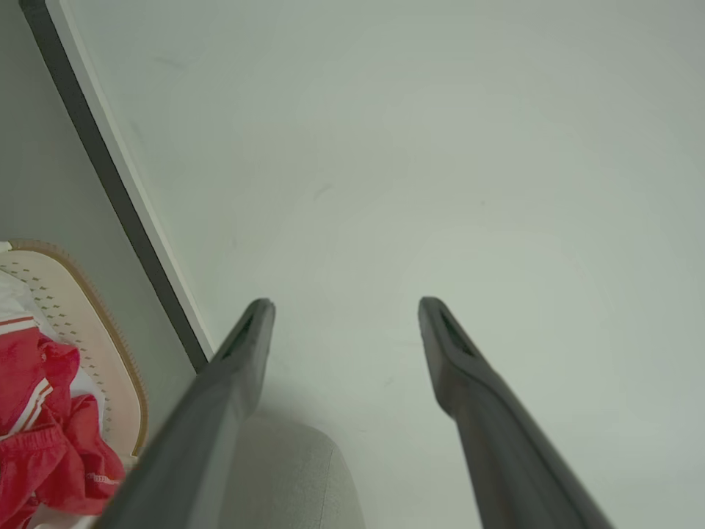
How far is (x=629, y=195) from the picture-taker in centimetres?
53.4

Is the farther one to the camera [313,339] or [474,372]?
[313,339]

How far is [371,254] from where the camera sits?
62.0cm

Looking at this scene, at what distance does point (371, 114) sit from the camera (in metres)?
0.514

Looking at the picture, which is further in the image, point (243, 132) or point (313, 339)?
point (313, 339)

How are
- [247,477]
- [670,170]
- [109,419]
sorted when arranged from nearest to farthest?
[109,419] < [670,170] < [247,477]

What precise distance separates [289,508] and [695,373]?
78.2 centimetres

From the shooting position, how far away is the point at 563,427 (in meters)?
0.776

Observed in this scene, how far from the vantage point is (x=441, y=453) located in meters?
0.863

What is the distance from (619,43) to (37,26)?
0.776 meters

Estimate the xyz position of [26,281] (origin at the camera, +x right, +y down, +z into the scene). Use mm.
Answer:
(-348, 17, 360)

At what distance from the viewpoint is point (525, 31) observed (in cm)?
45.4

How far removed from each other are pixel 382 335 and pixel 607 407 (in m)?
0.495

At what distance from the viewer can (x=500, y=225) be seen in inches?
22.63

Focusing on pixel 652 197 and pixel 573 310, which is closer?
pixel 652 197

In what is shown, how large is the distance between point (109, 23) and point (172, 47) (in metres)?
0.093

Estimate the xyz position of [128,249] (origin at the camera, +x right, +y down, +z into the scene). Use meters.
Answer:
(-0.410, -0.028, 0.638)

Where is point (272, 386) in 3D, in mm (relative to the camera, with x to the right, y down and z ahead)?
(-182, 279, 802)

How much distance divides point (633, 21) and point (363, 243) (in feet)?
1.460

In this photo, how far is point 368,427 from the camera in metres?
0.841

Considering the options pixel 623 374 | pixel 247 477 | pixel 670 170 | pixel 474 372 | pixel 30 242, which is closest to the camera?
pixel 474 372

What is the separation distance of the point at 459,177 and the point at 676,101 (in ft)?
0.936

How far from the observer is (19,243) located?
0.310m
